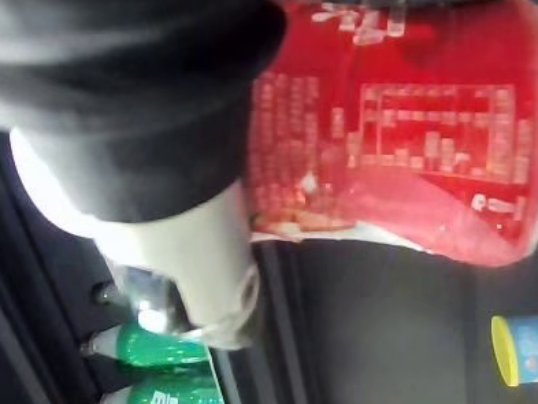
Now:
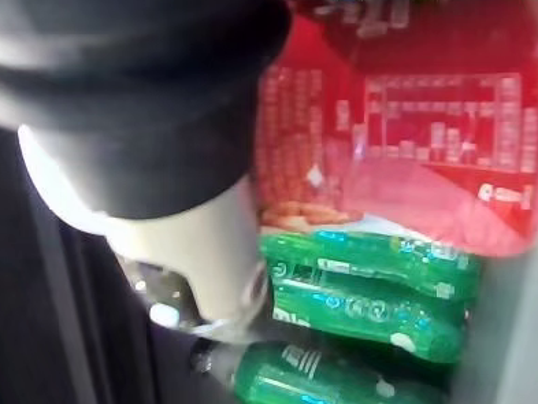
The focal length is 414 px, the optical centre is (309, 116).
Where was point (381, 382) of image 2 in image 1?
hidden
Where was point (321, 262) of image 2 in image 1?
hidden
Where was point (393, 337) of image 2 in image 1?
hidden
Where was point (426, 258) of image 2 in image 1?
hidden
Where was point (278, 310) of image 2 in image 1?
hidden
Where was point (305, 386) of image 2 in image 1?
hidden
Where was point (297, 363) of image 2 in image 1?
hidden
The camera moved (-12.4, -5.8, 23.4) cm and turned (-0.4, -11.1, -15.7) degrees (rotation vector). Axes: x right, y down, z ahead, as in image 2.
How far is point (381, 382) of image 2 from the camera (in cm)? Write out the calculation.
Match in image 1: hidden, so can't triangulate
Depth ~ 32.2 cm
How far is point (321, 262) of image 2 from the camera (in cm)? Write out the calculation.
Match in image 1: hidden, so can't triangulate
Depth ~ 29.2 cm
